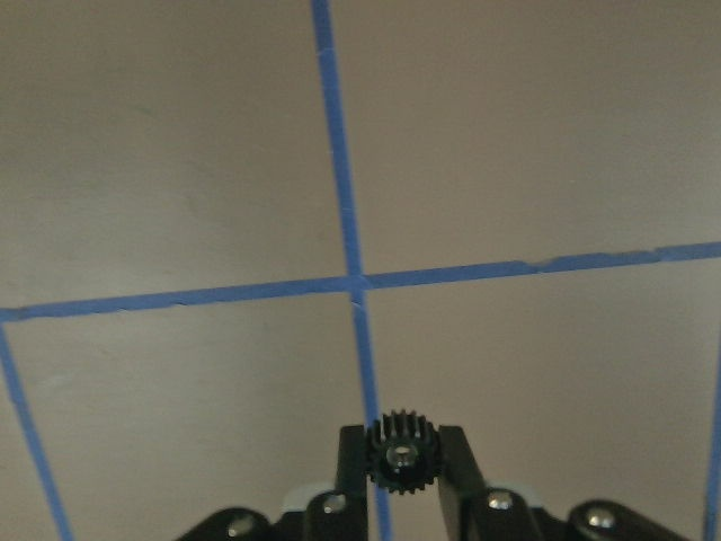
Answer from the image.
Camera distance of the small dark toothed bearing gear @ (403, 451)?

About 14.0 cm from the camera.

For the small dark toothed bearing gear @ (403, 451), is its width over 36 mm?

No.

